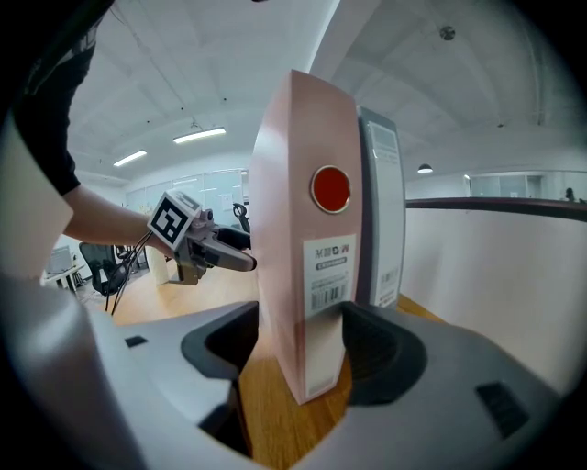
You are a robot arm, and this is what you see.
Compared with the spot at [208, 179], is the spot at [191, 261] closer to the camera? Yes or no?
yes
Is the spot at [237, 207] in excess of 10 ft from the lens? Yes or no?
no
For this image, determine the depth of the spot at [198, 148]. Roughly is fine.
11 ft
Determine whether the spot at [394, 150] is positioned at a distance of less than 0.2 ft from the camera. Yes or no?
no
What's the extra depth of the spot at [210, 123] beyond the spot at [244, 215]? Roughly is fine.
4 ft
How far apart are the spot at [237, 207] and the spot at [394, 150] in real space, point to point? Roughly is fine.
5 ft
